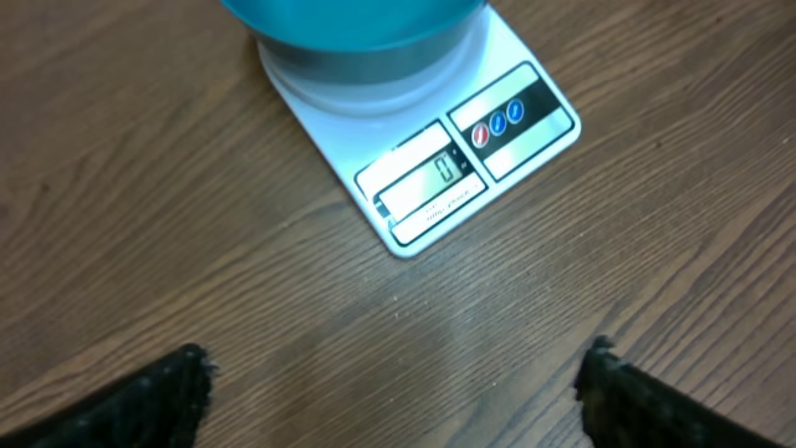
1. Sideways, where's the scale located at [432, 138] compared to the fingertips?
Best guess: 2.1 cm right.
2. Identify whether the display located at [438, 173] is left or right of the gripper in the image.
My answer: right.
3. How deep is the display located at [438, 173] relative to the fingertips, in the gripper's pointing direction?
About 17.3 cm, forward only.
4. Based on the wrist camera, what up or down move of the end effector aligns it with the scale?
About 0.8 cm up.
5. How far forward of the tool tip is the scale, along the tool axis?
18.5 cm.
